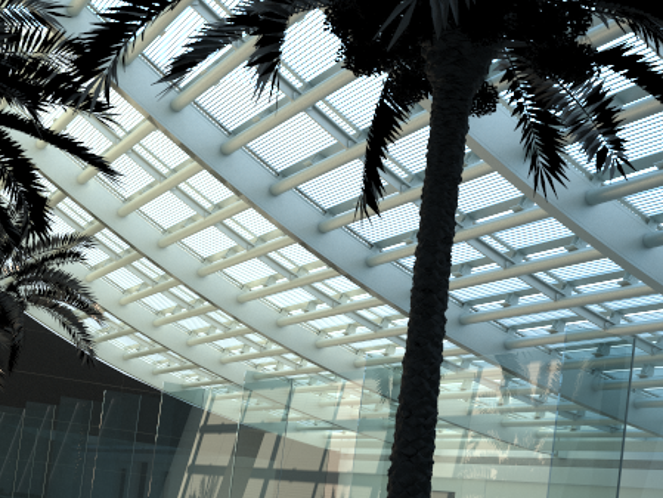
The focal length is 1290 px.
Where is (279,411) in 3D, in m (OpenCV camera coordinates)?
(-0.52, 1.64, 12.96)

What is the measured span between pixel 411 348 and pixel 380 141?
98.3 inches

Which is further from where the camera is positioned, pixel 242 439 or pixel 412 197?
pixel 412 197

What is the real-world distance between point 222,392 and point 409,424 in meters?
7.44

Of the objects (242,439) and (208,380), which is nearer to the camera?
(242,439)

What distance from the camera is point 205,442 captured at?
15210 mm

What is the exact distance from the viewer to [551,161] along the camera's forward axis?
1033cm

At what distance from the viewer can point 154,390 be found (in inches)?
1510

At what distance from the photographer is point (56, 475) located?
20.4 m

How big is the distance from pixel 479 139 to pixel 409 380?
7299 mm

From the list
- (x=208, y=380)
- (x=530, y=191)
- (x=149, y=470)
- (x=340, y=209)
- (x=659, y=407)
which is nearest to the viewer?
(x=659, y=407)

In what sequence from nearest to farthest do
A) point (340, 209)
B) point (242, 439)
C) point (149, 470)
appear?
point (242, 439) → point (149, 470) → point (340, 209)

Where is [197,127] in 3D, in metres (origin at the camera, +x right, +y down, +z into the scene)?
(-1.99, -1.76, 19.96)

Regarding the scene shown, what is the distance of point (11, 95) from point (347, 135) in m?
6.56

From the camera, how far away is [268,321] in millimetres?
26505

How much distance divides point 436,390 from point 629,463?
50.0 inches

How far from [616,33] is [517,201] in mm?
5023

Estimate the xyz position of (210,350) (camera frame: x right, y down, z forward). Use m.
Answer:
(-3.01, 2.55, 32.29)

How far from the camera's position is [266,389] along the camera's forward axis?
12938 millimetres

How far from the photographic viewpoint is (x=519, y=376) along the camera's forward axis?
9.09m

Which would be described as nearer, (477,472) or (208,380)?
(477,472)

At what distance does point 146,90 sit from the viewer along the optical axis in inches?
776

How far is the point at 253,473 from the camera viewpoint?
41.9 ft
